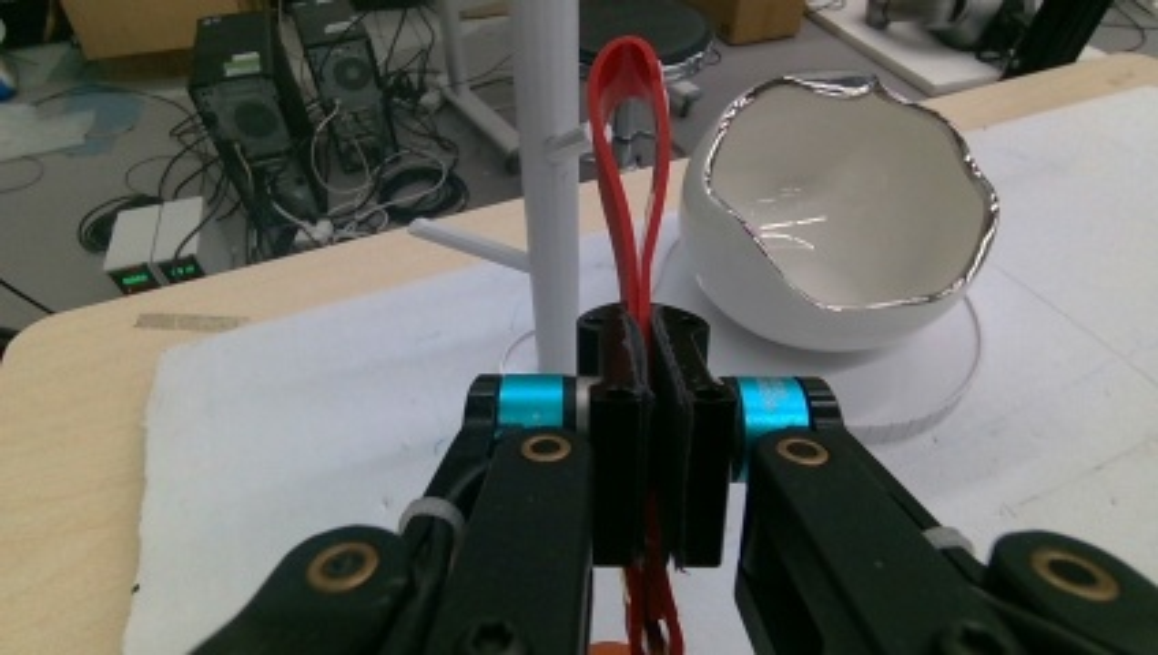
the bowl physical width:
13 centimeters
